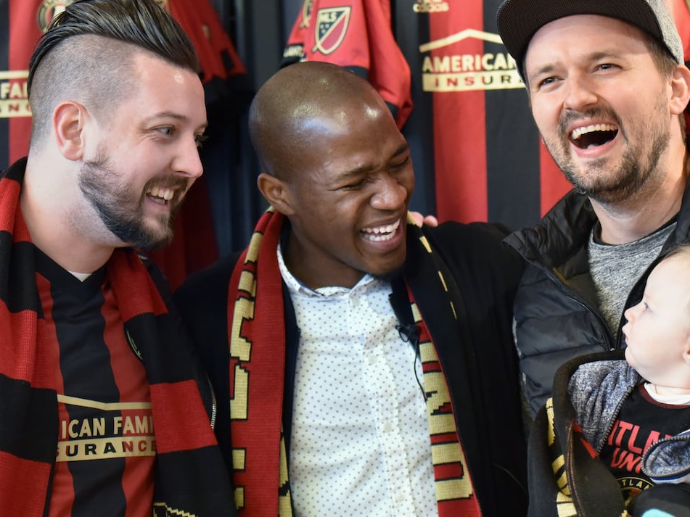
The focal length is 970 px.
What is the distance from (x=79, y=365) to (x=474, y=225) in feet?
3.37

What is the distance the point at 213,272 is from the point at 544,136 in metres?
0.90

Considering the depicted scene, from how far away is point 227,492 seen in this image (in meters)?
2.04

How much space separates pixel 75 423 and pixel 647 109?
1315mm

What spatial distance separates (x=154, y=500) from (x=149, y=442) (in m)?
0.12

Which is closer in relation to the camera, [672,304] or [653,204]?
[672,304]

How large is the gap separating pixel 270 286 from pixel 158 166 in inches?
15.1

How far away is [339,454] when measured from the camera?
6.94 ft

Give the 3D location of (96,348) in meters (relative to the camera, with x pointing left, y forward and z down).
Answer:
(0.54, 2.10, 0.19)

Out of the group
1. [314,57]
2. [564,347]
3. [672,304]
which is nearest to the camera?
[672,304]

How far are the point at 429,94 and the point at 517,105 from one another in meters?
0.26

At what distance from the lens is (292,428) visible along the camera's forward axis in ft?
7.03

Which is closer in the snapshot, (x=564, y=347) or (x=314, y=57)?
(x=564, y=347)

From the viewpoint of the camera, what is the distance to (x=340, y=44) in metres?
2.73

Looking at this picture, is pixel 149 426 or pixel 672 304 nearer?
pixel 672 304

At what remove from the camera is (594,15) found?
6.47 ft

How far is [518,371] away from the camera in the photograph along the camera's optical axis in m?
2.22

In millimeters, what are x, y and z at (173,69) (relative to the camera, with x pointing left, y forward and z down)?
(382, 2169, -422)

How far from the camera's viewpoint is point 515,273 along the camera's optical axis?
2.30m

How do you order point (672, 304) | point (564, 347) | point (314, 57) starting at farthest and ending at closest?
point (314, 57)
point (564, 347)
point (672, 304)

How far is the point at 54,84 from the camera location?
2176 millimetres

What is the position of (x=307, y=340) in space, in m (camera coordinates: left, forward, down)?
(0.09, 2.23, 0.19)

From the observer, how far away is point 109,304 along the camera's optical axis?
2.18 meters
